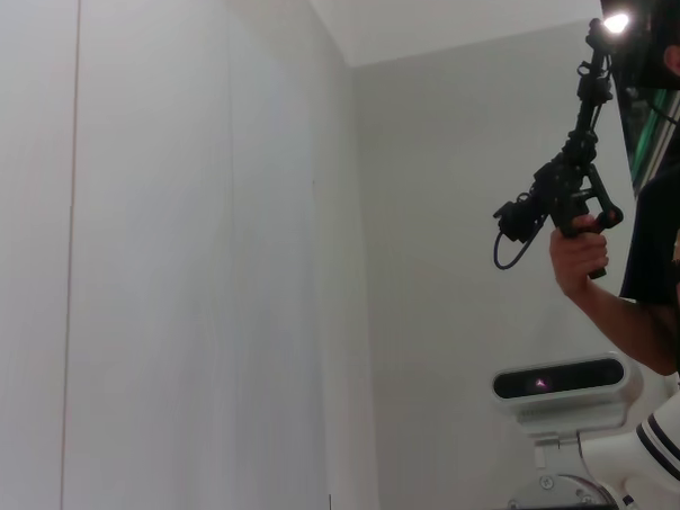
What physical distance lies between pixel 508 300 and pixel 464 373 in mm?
207

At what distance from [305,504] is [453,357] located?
0.63 metres

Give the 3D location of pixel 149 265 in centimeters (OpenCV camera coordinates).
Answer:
(-22.4, 1.2, 80.6)

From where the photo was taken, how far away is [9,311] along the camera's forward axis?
1.935 feet

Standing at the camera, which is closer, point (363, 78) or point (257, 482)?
point (257, 482)

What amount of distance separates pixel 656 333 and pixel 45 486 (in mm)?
844

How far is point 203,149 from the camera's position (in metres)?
0.98

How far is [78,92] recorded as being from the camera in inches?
28.60

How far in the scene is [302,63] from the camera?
148.7 cm

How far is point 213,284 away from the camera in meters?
0.95

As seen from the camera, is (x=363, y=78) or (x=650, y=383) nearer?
(x=650, y=383)

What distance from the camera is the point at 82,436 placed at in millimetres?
657

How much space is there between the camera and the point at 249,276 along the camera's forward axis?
107.3 centimetres

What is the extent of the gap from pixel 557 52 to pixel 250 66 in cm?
95.3

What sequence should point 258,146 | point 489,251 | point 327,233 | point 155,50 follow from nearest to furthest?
1. point 155,50
2. point 258,146
3. point 327,233
4. point 489,251

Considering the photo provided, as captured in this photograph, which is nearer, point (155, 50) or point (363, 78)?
point (155, 50)

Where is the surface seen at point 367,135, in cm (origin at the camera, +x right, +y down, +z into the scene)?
(7.6, -32.8, 188.5)

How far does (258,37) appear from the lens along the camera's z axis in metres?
1.26

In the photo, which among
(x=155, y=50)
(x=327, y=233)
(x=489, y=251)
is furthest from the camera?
(x=489, y=251)

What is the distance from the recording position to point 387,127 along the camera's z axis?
187.5 cm

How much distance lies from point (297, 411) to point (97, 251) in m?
0.58

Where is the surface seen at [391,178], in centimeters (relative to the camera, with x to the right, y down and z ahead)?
(13.7, -20.5, 183.4)

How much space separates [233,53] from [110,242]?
20.22 inches
